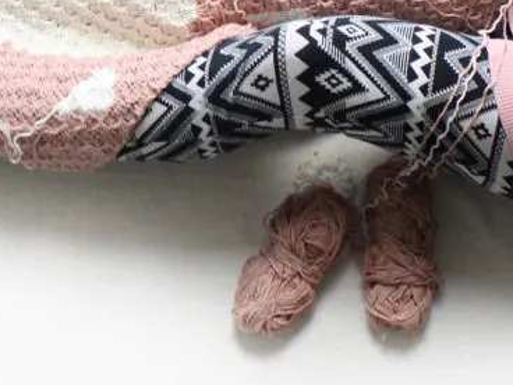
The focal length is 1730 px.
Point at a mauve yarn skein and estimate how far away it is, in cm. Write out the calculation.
Pixel: (399, 248)
Edge pixels: (396, 158), (403, 331)
Span in pixels = sqrt((403 - 396)^2 + (331 - 158)^2) = 173 px
Actual span: about 18.6 cm
Depth = focal length * actual span / span in pixels = 1730 * 18.6 / 173 = 186.0 cm
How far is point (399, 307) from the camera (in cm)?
183.5
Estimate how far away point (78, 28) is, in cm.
187.1
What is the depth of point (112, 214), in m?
1.911
